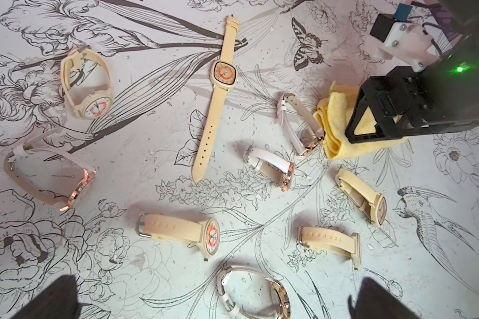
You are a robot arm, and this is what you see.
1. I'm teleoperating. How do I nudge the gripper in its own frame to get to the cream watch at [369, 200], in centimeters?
17.7 centimeters right; 12.5 centimeters down; 19.7 centimeters forward
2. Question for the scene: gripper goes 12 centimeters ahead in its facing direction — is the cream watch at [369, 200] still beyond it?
yes
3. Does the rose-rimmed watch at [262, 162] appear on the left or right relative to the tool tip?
right
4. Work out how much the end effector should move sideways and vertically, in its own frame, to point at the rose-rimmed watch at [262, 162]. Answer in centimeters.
5.0 centimeters right; 8.0 centimeters down
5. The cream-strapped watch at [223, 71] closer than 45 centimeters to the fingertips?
yes
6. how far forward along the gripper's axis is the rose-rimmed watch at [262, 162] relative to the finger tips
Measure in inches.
8.1 inches
